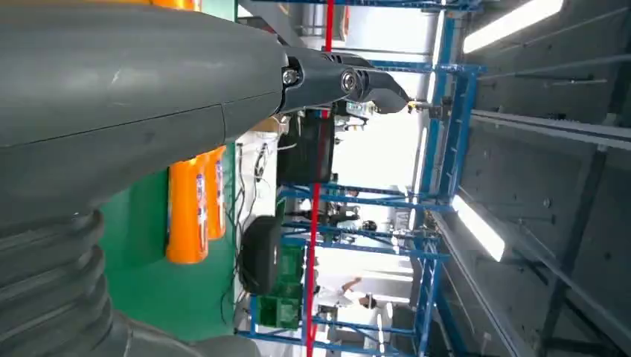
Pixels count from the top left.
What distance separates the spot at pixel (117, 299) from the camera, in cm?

approximately 52.6 centimetres

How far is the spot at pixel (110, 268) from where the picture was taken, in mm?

approximately 503 millimetres

